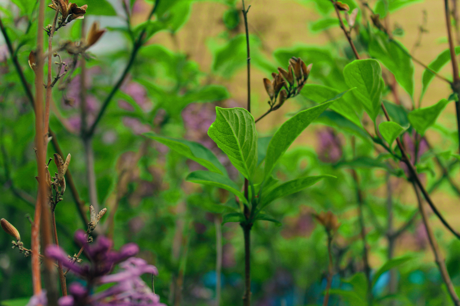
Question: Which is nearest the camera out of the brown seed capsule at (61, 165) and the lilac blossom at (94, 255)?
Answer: The lilac blossom.

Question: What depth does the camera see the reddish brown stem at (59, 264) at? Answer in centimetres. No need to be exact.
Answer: 22 centimetres.

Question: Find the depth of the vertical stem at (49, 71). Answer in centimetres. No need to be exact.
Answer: 22 centimetres.

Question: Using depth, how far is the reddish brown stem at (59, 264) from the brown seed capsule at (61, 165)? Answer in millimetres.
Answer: 52 millimetres.

